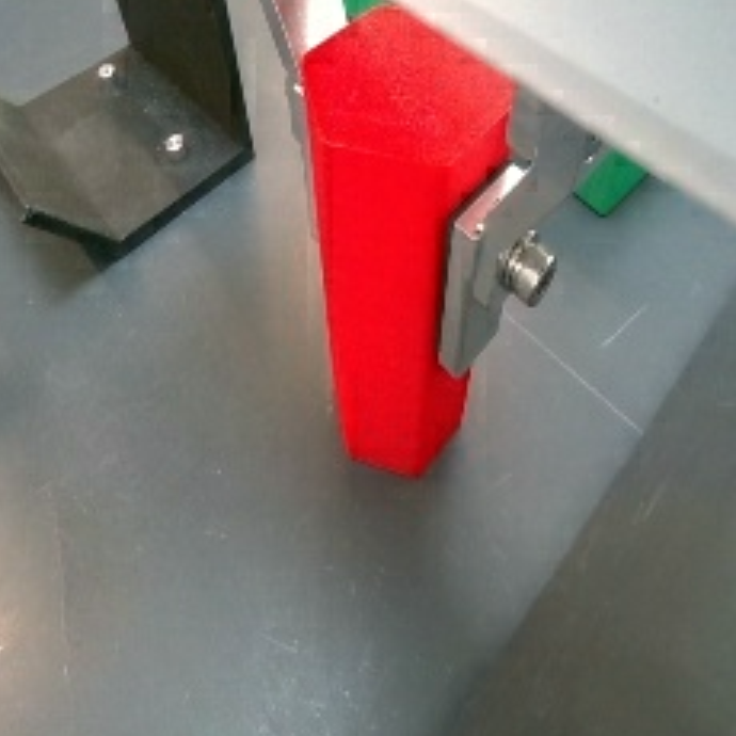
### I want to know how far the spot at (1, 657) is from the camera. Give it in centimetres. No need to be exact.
16 cm

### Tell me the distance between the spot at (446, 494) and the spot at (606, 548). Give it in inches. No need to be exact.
2 in

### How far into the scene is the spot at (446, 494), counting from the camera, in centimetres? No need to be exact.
18 cm

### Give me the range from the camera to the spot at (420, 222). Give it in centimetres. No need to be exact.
12 cm

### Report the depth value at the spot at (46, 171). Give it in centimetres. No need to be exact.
24 cm

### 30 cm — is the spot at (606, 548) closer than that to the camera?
yes

